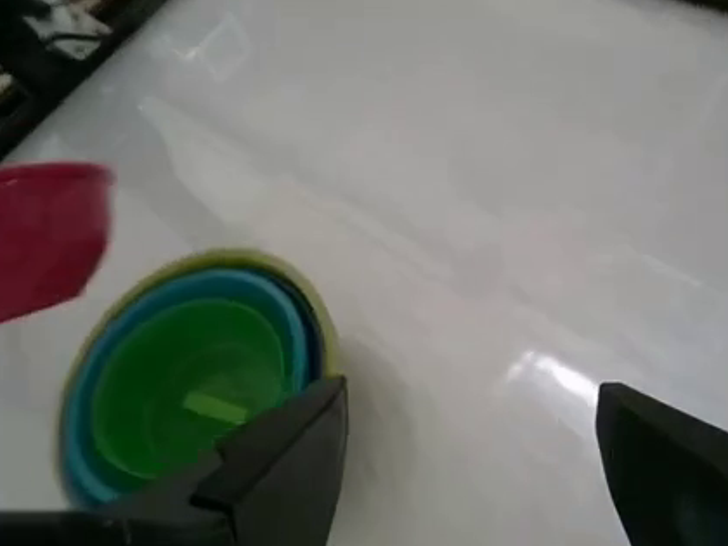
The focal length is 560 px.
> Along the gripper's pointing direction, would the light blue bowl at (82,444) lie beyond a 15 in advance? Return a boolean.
false
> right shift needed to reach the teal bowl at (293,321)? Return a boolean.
false
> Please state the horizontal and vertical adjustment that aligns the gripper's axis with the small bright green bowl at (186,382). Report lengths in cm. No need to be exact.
17 cm left / 13 cm down
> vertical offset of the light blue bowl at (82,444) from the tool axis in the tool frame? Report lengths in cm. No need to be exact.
14 cm down
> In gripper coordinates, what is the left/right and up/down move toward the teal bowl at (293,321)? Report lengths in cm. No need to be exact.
8 cm left / 7 cm down
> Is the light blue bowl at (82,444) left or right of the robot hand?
left
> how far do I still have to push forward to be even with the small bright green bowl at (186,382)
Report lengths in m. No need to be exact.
approx. 0.25 m
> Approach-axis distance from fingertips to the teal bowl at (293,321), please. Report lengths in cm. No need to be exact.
approx. 20 cm
